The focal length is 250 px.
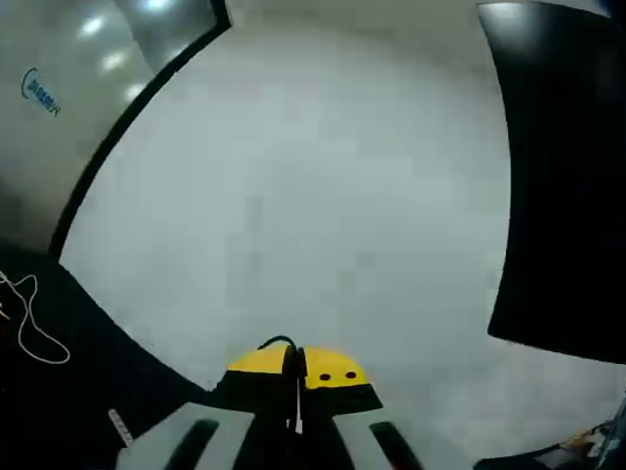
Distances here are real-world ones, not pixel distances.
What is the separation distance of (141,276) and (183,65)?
106.8 centimetres

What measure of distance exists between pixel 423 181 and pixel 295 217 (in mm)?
450

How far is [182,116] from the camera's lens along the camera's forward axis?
827 mm

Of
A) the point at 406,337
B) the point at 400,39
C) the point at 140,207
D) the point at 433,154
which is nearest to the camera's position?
the point at 406,337

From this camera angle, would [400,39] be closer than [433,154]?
No

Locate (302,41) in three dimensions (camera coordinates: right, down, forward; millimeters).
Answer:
(-37, -993, 980)

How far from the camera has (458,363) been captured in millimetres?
597

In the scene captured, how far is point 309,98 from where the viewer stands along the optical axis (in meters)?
0.853

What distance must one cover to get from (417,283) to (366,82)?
0.828 metres

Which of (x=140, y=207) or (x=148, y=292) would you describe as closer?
(x=148, y=292)

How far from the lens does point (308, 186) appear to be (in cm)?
74.8

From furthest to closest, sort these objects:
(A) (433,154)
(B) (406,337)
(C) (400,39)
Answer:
(C) (400,39) > (A) (433,154) > (B) (406,337)

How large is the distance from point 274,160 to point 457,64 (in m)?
1.256

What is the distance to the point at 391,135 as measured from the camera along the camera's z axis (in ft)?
2.666

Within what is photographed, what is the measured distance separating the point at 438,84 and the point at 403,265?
920 millimetres

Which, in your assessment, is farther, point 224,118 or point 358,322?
point 224,118

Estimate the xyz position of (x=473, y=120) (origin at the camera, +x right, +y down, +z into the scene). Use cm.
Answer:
(74.8, -51.8, 86.7)

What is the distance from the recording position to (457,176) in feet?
2.548

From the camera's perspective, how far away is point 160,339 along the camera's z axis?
0.610m

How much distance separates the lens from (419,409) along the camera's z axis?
0.562 metres

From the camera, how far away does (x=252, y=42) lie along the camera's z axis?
978mm

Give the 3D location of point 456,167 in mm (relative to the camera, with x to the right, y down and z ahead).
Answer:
(540, -250, 788)

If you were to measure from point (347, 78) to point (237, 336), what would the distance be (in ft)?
3.460
